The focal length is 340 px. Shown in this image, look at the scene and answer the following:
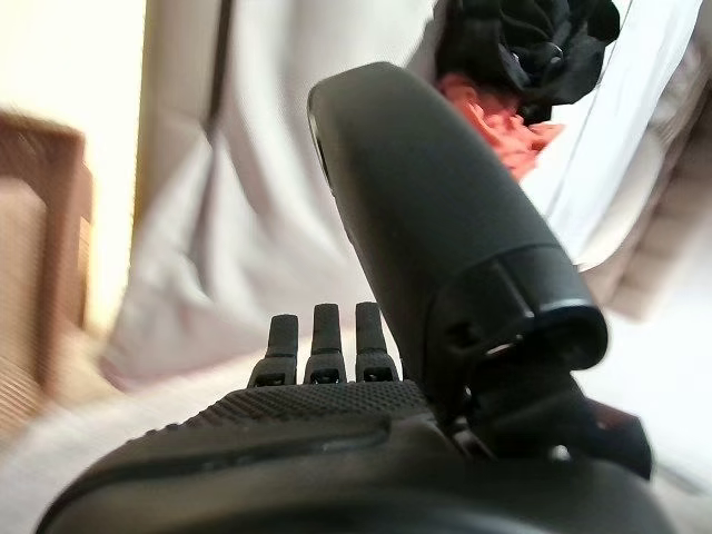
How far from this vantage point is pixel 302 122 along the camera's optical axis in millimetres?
427

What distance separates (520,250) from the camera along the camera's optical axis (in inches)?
2.07

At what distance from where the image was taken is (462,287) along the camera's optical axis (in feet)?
0.171

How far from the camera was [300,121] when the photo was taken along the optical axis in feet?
1.398

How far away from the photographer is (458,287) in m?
0.052

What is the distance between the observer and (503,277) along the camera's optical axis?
5.1 cm

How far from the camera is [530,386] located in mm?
52

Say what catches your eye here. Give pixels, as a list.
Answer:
- red-orange garment [490, 117]

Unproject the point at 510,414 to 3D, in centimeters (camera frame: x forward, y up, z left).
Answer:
(5.1, -2.3, -2.3)

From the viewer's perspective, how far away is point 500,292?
50 mm
